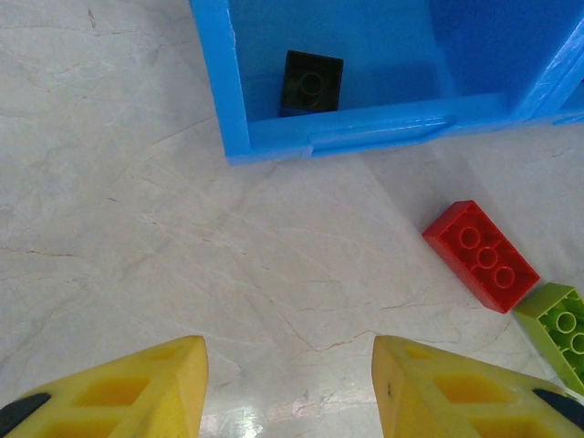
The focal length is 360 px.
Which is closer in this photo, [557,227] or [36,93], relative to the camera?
[36,93]

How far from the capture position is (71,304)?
0.208 meters

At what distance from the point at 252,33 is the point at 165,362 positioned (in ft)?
0.659

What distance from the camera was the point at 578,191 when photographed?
0.239m

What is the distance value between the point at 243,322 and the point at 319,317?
47 mm

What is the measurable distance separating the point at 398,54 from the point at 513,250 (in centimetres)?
13.9

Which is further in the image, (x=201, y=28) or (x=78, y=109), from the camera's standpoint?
(x=78, y=109)

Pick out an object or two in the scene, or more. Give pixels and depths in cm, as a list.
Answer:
- black lego [310,82]: 19.8 cm
- red lego [481,255]: 21.2 cm

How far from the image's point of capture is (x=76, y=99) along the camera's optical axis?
0.208 m

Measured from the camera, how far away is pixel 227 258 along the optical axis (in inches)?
8.53

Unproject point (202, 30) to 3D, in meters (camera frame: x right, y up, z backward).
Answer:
(-0.027, 0.061, -0.115)

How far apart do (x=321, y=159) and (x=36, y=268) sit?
18.0 centimetres

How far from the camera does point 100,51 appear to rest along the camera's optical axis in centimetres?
21.0

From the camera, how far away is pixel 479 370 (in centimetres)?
7.0

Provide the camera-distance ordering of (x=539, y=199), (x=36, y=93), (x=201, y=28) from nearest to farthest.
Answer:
(x=201, y=28), (x=36, y=93), (x=539, y=199)

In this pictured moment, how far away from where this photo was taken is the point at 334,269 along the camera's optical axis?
22.3cm

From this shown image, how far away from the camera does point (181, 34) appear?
0.214 m

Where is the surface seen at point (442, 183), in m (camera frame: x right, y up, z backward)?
(0.100, 0.023, -0.230)
